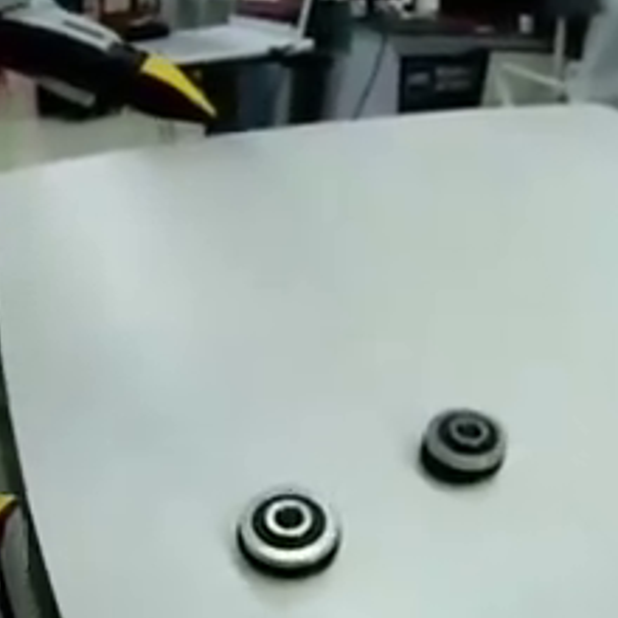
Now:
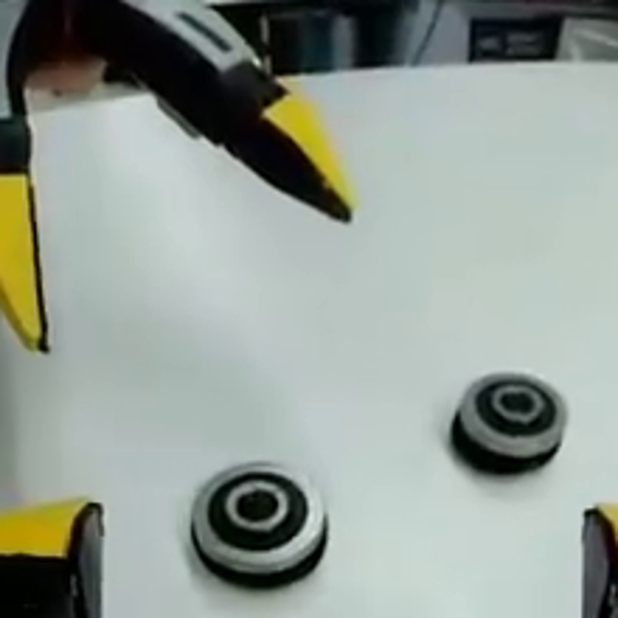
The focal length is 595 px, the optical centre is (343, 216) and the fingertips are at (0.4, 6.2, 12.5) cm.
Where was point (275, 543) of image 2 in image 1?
[304, 544]
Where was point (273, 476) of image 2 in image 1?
[298, 496]
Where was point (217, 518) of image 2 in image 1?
[259, 527]
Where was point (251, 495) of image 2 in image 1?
[284, 510]
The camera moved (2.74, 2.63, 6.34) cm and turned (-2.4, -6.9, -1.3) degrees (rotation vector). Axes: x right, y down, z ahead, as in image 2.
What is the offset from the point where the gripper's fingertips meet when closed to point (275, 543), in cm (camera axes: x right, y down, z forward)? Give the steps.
In image 1: (304, 544)
Lens distortion: significant, but it mostly cancels in the depth
Corrected for the turn = (304, 544) rotated by (2.4, 6.9, 1.3) degrees = (369, 512)
Shift in x = 369 − 275 = 94 px
Pixels from centre = 369 − 343 = 26 px
Depth = (focal length × move right − pixels from centre × move ahead) ÷ shift = (595 × 2.74 − 26 × 6.34) ÷ 94 = (1630.3 − 164.84) ÷ 94 = 1465.46 ÷ 94 = 15.6 cm
Right of the camera ≈ -2.0 cm
Down from the camera ≈ 9.7 cm
Offset = (right, down, depth) − fingertips = (-2.0, 9.7, 15.6) − (0.4, 6.2, 12.5) = (-2.4, 3.5, 3.1) cm
Between the fingers? no
